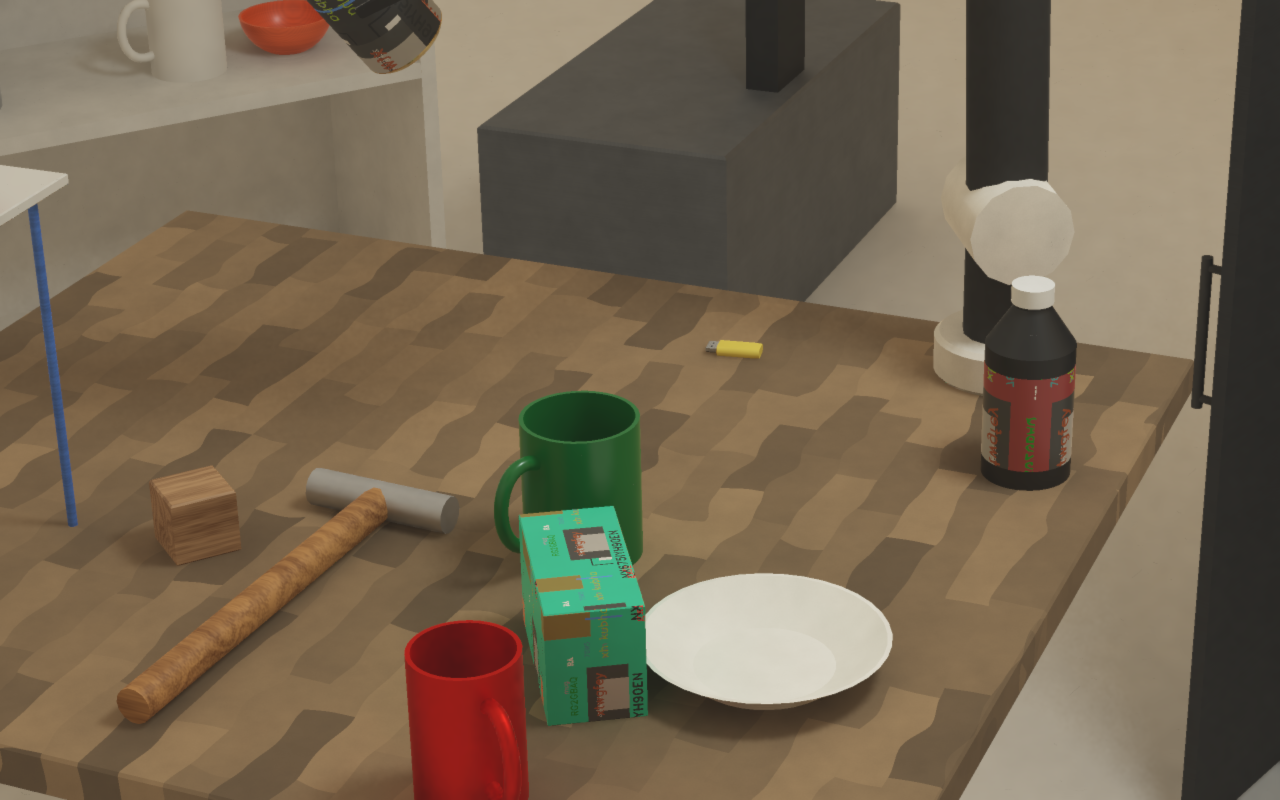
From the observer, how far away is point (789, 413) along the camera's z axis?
6.759 feet

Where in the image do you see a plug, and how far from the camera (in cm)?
[735,349], 215.0 cm

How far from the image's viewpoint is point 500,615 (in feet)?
5.887

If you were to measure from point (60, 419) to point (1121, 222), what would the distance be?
262.9 cm

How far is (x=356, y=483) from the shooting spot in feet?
6.284

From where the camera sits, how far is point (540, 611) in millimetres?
1652

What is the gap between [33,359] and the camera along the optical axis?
2180 mm

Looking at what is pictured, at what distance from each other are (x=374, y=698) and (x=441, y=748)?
0.527 feet

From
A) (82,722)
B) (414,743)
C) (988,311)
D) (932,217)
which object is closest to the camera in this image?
(414,743)

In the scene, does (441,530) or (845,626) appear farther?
(441,530)

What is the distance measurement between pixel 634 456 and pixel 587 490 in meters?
0.041

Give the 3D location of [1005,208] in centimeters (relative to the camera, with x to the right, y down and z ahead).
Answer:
(27.1, -14.2, 201.3)

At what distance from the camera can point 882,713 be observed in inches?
65.97

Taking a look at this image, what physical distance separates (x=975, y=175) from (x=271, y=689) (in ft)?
2.218

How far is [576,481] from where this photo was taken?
180.4 centimetres

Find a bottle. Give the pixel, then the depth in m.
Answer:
(1028, 392), 1.904 m

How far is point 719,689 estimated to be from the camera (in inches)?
66.83

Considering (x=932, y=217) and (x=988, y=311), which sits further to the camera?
(x=932, y=217)

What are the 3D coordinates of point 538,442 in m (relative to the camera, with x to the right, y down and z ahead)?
(-0.067, 0.028, 1.803)
